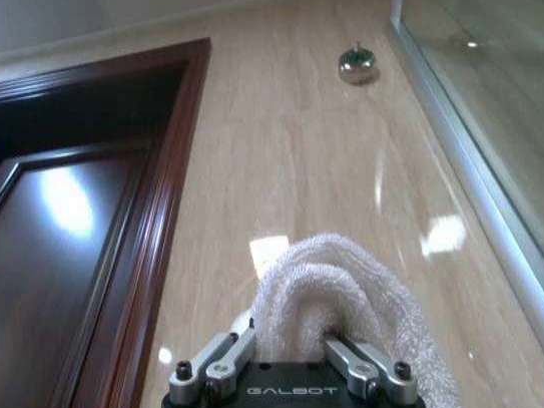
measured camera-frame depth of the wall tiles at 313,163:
658 mm
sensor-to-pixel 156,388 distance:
440 mm
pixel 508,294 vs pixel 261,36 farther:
Pixel 261,36
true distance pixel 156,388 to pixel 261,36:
870 mm
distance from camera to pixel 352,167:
635 mm
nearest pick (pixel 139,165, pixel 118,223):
Pixel 118,223
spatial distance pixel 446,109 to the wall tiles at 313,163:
263 mm
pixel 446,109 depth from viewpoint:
632 mm
